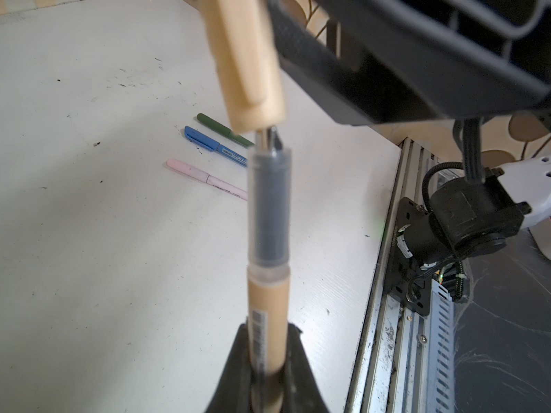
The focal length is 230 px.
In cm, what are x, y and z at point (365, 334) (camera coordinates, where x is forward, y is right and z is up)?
(30.1, 11.5, -15.3)

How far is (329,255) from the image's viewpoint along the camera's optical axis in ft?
1.118

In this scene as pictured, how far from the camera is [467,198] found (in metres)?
0.302

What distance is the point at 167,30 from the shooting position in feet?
1.578

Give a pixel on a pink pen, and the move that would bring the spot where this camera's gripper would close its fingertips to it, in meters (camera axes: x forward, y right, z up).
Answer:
[206, 177], offset (0.232, -0.095, 0.089)

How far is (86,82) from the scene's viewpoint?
0.345 metres

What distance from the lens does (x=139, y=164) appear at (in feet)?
1.014

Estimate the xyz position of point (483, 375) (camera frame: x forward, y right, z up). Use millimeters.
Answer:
(324, 284, -216)

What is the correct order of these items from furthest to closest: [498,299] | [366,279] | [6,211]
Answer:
[498,299], [366,279], [6,211]

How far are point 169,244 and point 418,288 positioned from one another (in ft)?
1.160

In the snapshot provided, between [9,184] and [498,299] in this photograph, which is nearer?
[9,184]

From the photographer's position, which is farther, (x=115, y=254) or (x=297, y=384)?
(x=115, y=254)

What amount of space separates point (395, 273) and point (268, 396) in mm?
336

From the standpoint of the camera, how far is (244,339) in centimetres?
8.0

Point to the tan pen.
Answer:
(269, 304)

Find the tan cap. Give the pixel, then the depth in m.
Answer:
(246, 71), 0.046 m

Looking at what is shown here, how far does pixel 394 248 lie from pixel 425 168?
26.8 centimetres

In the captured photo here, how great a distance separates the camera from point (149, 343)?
22.0 centimetres

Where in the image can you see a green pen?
[224,131]

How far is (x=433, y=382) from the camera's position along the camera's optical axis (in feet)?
0.968

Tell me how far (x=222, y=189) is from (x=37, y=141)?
0.234 m
